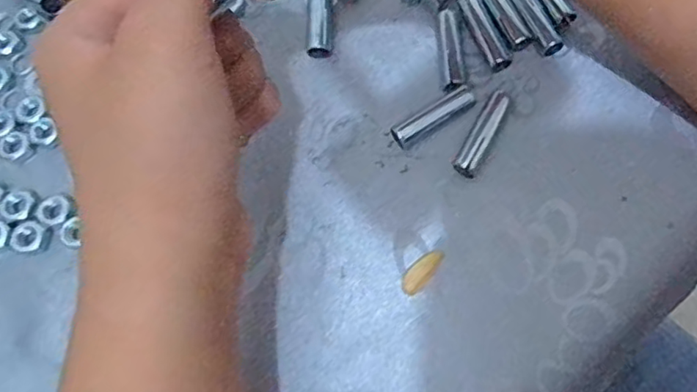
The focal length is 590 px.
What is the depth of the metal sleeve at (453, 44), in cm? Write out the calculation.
Edge pixels: (448, 7), (454, 89)
Real size ≈ 3.9 cm
Size in pixels = √((454 − 448)² + (89 − 7)²) = 82 px
Depth = focal length × real size ÷ size in pixels = 590 × 3.9 ÷ 82 = 28.1 cm
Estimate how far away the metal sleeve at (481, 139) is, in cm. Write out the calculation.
Edge pixels: (506, 92), (461, 175)
Real size ≈ 4.1 cm
Size in pixels = √((506 − 461)² + (175 − 92)²) = 94 px
Depth = focal length × real size ÷ size in pixels = 590 × 4.1 ÷ 94 = 25.7 cm
